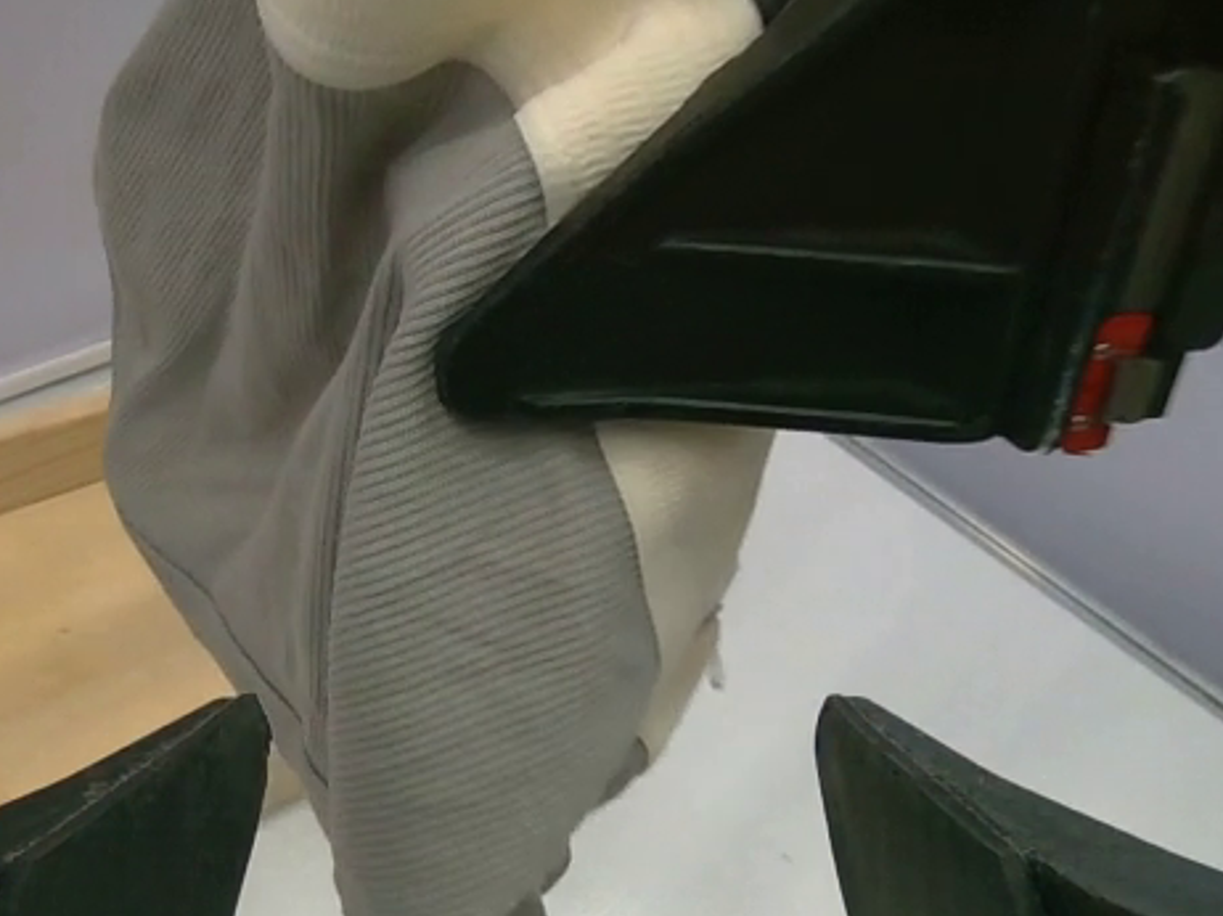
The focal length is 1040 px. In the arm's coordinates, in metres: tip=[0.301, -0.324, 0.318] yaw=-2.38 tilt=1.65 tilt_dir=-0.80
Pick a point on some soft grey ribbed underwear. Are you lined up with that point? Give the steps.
Soft grey ribbed underwear: pixel (390, 536)
Spot straight below the gripper: (535, 736)
Error right in the picture ≈ -0.024 m
Error up in the picture ≈ 0.018 m
Picture right, in the arm's axes = (cos(yaw), sin(yaw)) = (cos(-2.38), sin(-2.38)) = (-0.724, -0.690)
Picture up, in the arm's axes = (-sin(yaw), cos(yaw)) = (0.690, -0.724)
Move = error right × picture right + error up × picture up = -0.024 × (-0.724, -0.690) + 0.018 × (0.690, -0.724) = (0.030, 0.004) m
Target = tip + move = (0.301, -0.324) + (0.030, 0.004) = (0.331, -0.320) m
Distance to move = √(0.030² + 0.004²) = 0.030 m
Lined up (within 0.02 m)? 0.030 ≥ 0.02, so no
